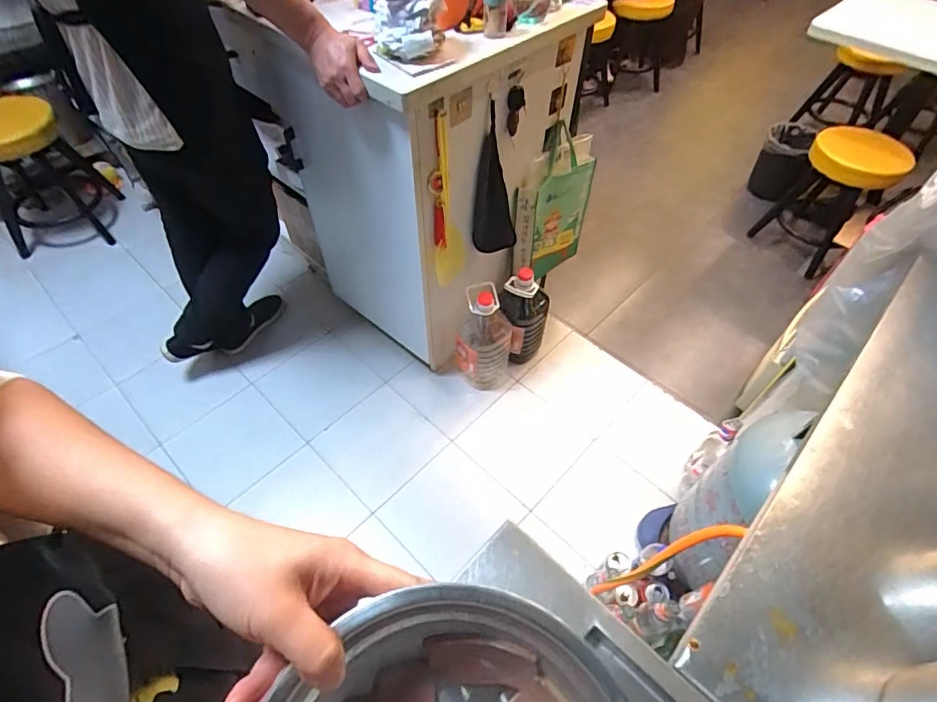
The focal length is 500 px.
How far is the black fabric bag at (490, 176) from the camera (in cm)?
120.9
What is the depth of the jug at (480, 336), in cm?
145.0
